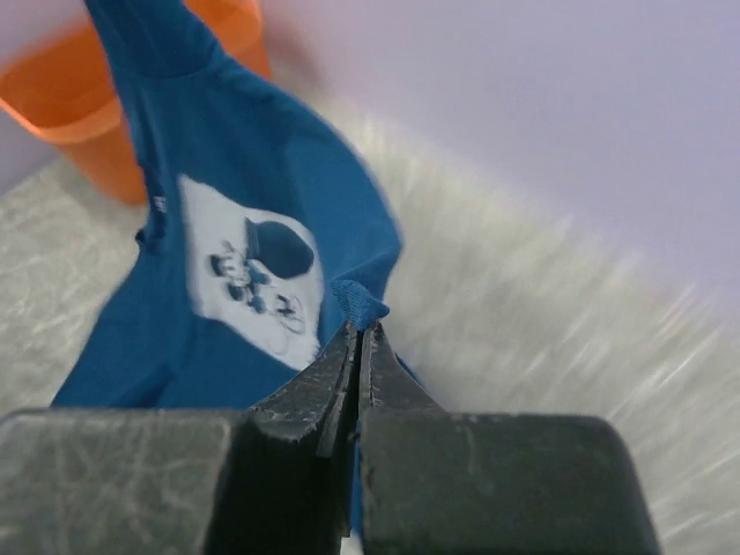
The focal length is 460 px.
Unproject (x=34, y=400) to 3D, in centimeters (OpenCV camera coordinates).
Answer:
(-43.4, 15.8, 56.6)

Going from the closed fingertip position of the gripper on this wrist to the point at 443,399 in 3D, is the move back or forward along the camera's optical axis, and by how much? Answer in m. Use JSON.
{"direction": "forward", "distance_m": 0.352}

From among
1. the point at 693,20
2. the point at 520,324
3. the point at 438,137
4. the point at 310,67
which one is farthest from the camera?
the point at 310,67

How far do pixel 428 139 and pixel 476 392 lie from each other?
0.401 m

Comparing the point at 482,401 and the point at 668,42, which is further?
the point at 482,401

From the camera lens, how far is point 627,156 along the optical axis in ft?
1.624

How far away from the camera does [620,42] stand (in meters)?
0.416

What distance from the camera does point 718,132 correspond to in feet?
1.353

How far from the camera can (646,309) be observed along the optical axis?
1.712 ft

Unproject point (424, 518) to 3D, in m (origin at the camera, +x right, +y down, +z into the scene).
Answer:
(0.003, 0.016, 0.029)

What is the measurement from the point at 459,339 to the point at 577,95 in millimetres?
297

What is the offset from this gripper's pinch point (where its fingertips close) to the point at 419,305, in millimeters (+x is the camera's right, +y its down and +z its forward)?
(55, 19, 414)

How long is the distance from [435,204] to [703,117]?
1.046ft

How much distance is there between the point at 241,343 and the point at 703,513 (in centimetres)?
44.7

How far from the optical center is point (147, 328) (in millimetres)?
407

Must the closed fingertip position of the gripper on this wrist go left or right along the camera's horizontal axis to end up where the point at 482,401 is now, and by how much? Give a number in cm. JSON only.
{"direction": "right", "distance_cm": 11.8}

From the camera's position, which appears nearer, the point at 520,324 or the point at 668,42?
the point at 668,42

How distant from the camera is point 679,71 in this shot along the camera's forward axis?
15.74 inches

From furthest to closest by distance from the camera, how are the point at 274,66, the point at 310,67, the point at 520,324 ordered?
the point at 274,66 > the point at 310,67 > the point at 520,324

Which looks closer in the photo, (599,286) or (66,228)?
(599,286)

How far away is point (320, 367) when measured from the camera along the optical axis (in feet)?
0.337

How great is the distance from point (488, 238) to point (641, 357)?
0.739 ft

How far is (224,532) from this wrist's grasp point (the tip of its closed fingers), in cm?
11.7

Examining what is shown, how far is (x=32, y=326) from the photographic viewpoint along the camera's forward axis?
0.625 m

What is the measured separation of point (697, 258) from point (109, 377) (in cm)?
62.7

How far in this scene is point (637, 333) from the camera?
20.07 inches

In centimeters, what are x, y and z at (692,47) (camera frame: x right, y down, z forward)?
(26.5, -19.2, 38.0)
